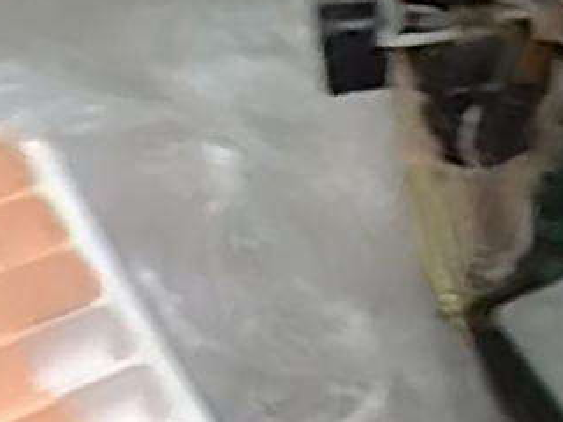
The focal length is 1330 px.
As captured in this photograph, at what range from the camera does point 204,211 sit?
470 millimetres

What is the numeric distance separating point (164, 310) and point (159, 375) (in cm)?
2.3

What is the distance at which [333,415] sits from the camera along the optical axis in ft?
1.437

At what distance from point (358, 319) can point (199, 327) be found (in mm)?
55

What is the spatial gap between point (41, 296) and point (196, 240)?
0.184 feet

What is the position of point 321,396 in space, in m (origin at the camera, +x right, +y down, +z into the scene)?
(0.013, 0.062, 0.442)

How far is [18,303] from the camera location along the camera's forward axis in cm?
46.7

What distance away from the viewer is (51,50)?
673 millimetres

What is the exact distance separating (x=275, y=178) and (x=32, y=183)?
9.1cm

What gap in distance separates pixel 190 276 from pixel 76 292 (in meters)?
0.042

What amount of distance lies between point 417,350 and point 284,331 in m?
0.066

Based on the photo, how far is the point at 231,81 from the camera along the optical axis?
604 mm

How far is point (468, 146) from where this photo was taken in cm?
42.8

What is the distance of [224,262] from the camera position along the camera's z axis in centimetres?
46.1

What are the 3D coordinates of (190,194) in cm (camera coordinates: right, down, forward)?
(-3.2, -0.6, 47.5)

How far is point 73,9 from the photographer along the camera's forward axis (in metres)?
0.674

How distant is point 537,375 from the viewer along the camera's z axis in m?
0.512

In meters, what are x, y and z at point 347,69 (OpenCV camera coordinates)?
(0.024, -0.051, 0.480)
